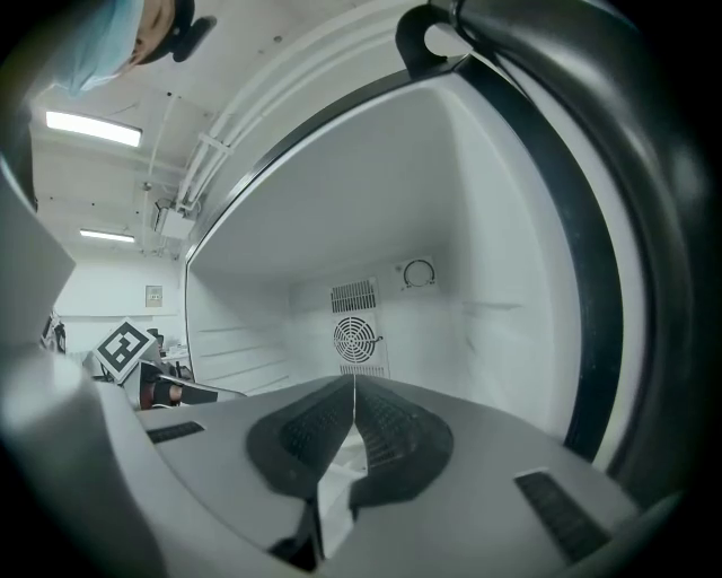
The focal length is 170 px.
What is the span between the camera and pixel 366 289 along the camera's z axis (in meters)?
0.28

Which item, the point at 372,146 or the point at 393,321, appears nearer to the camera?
the point at 372,146

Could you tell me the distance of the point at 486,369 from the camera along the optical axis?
0.10m

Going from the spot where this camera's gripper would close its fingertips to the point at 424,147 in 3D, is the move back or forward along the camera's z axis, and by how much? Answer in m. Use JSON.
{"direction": "back", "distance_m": 0.027}

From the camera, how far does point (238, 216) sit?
0.13 meters

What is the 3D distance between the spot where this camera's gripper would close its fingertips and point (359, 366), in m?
0.19

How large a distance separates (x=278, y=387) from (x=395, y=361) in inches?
9.85

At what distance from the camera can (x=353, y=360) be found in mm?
285

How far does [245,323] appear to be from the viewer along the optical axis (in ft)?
0.93

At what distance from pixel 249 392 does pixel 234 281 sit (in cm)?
20.8

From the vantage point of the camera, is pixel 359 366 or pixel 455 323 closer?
pixel 455 323

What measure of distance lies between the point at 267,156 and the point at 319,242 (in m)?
0.12

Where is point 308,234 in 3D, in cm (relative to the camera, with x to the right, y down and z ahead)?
(-5.5, -6.3, 18.1)

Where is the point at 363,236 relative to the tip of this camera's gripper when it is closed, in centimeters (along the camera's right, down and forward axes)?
(1.4, -11.9, 9.2)

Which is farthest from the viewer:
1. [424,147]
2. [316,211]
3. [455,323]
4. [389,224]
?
[455,323]

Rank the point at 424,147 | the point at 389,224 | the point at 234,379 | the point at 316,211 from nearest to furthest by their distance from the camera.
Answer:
the point at 424,147 → the point at 316,211 → the point at 389,224 → the point at 234,379

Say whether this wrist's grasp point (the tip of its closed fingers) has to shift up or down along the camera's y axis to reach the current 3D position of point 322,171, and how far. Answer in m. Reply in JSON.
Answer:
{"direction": "up", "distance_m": 0.133}

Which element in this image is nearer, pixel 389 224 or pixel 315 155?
pixel 315 155

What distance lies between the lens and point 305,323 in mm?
348

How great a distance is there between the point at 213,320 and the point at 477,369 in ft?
1.21

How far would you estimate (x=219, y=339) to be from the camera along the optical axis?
0.24 meters

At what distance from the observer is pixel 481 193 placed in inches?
2.39

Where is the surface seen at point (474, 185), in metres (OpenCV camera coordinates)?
(0.056, -0.051, 0.065)

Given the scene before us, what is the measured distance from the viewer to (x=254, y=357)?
0.29m

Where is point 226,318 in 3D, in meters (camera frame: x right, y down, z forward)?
(-0.230, 0.049, 0.253)

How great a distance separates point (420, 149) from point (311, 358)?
0.37 meters

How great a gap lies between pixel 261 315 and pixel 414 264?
30.3cm
